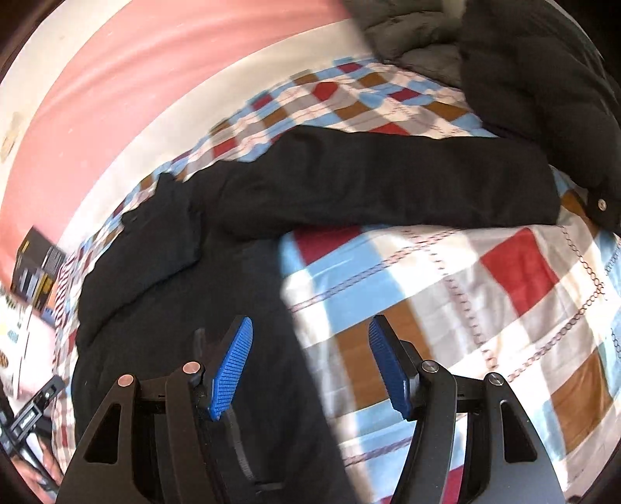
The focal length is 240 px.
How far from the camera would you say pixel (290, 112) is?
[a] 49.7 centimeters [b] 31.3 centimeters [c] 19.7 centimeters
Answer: [a]
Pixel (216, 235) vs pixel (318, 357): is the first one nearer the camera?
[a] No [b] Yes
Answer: [a]
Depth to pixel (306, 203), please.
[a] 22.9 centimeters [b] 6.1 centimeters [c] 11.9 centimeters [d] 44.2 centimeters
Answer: [a]
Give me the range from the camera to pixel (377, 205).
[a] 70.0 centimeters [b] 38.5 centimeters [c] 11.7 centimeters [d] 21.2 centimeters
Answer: [d]
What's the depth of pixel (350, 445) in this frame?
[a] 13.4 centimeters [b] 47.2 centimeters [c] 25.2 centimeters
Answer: [a]
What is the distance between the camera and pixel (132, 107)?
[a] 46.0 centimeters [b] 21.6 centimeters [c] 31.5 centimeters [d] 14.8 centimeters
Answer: [a]
